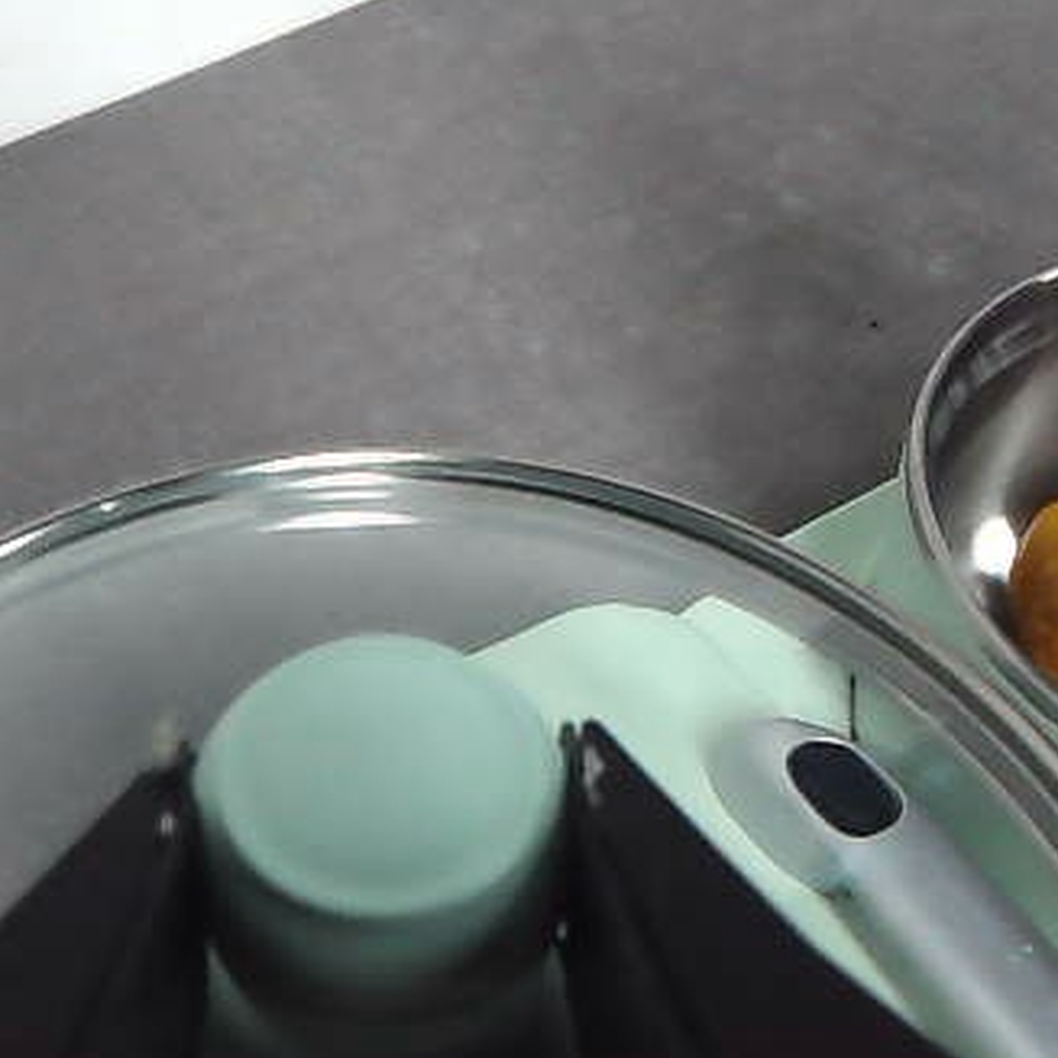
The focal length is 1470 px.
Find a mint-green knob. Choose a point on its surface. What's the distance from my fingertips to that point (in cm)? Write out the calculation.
Where the fingertips would meet: at (382, 728), depth ≈ 13.3 cm
Mint-green knob: at (376, 787), depth ≈ 11.0 cm
Forward = object depth - fingertip depth = 11.0 - 13.3 = -2.3 cm
Right of the fingertips ≈ 0.0 cm
Down from the fingertips ≈ 0.0 cm
Straight-line distance = √(forward² + right² + down²) = √((-2.3)² + 0.0² + 0.0²) = 2.3 cm
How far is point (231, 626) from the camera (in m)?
0.181
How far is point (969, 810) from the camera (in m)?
0.166
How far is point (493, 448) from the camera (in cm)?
51.1
